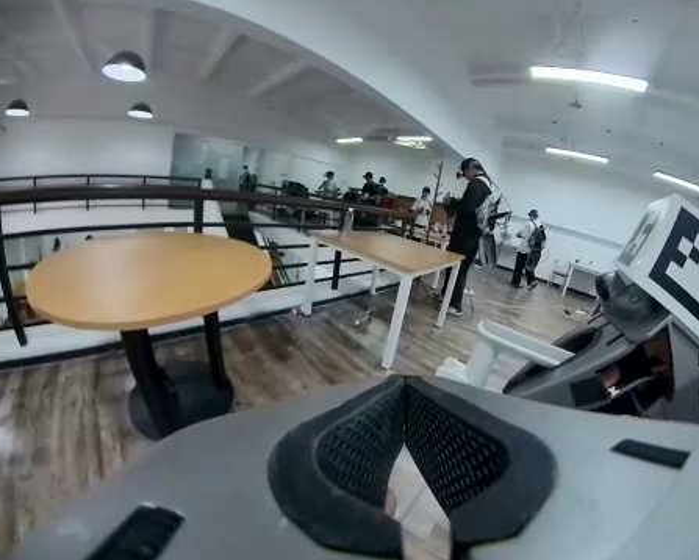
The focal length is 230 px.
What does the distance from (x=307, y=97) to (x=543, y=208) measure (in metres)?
6.433

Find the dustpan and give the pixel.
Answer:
(502, 354)

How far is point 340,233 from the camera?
6.568ft

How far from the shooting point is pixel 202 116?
5243 mm

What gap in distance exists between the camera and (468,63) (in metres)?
2.341

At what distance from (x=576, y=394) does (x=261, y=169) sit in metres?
8.147

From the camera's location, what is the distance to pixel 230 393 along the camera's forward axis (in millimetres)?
1212

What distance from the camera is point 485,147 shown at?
3943 mm

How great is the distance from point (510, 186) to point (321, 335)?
5.712 meters

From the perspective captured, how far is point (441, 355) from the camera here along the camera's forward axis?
1.768 m

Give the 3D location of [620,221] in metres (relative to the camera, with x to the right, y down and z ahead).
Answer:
(5.871, -1.208, 3.003)

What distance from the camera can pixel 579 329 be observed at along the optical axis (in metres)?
0.139

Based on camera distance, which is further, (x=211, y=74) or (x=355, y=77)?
(x=211, y=74)

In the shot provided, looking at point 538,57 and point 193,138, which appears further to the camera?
point 193,138

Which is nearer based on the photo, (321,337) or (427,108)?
(321,337)

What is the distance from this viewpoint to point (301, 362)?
1.566 meters

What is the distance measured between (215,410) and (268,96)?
278.01 inches

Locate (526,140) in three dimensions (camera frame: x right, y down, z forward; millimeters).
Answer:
(3861, -3177, 3809)
